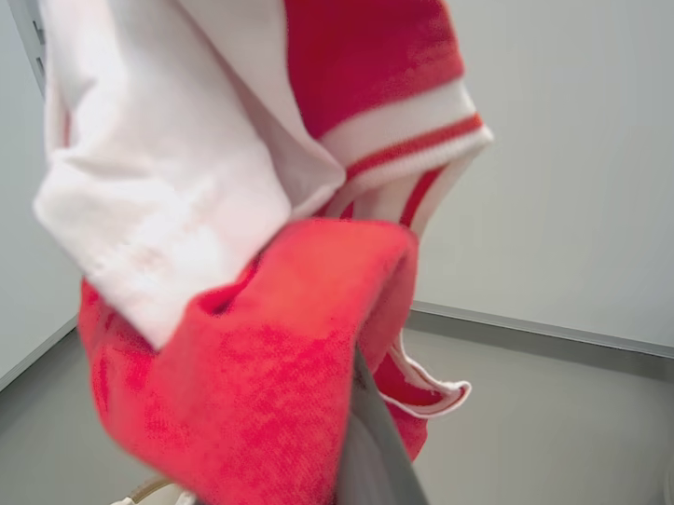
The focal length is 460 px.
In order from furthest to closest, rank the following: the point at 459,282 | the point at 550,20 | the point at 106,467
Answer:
the point at 459,282 > the point at 106,467 > the point at 550,20

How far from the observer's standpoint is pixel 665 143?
539mm

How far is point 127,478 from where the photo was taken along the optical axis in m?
0.568

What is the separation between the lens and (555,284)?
662 millimetres

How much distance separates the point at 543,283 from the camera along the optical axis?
66.6 cm

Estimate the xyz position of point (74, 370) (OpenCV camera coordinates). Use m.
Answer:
(-0.450, 0.202, 0.734)

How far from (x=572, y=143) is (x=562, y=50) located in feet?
0.345

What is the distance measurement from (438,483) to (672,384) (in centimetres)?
39.7

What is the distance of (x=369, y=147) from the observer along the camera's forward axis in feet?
0.349

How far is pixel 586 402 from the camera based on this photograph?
67.1 cm

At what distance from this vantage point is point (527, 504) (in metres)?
0.544

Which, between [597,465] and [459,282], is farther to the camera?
[459,282]

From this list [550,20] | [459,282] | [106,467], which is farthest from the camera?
[459,282]

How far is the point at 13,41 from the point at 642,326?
927 millimetres

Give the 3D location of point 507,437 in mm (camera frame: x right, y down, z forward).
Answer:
(228, 248, 622)

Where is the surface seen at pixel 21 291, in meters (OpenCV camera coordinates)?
(-0.466, 0.056, 0.632)

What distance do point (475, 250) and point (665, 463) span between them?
354mm

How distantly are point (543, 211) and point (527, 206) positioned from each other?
2.0 cm

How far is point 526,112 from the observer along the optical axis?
22.32 inches

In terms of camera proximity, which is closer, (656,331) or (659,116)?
(659,116)

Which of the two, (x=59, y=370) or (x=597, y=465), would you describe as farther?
(x=59, y=370)

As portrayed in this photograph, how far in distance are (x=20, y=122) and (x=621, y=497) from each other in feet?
2.977

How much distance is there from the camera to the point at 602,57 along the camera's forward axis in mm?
518
